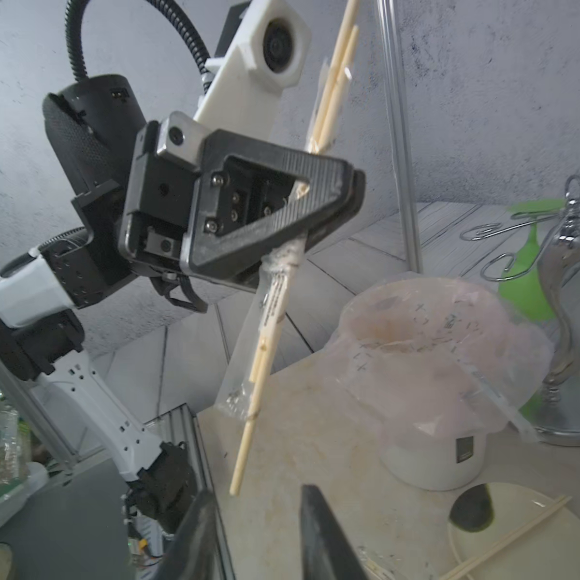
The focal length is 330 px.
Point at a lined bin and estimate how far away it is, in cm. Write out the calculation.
Pixel: (434, 453)
Edge pixels: (381, 285), (489, 432)
Size in the image = √((489 - 381)² + (432 - 285)²) = 182 px
True size ≈ 22.7 cm
Distance from the camera = focal length × true size / size in the image = 330 × 22.7 / 182 = 41.2 cm
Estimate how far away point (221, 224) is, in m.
0.15
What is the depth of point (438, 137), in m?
0.75
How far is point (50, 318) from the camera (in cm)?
41.7
